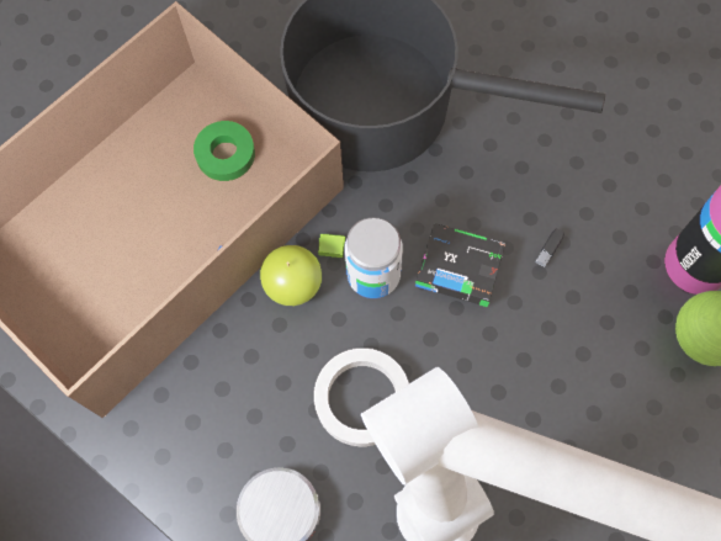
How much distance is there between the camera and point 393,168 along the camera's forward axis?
1095 mm

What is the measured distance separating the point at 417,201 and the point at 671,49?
0.389 meters

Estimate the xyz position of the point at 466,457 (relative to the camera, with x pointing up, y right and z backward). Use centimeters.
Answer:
(-14.4, 8.2, -69.6)

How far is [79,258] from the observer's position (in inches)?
41.72

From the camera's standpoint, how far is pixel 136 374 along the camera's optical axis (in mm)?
985

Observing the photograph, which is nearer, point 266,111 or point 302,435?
point 302,435

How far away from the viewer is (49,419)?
100.0 centimetres

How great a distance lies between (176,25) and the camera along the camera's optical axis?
3.484ft

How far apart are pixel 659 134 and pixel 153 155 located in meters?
0.620

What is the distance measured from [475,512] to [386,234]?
0.974 feet

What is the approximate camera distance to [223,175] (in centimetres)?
107.5

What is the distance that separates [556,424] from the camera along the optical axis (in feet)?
3.246

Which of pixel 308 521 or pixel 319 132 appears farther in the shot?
pixel 319 132

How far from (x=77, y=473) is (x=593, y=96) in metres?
1.237

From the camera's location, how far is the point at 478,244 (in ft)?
3.391

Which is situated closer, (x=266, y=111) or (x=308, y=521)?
(x=308, y=521)

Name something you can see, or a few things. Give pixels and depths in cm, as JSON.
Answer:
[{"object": "can", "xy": [277, 510], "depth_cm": 93.0}, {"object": "pot", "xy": [388, 70], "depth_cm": 113.6}]

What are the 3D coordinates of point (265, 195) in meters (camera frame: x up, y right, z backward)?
(0.090, -0.113, -1.083)
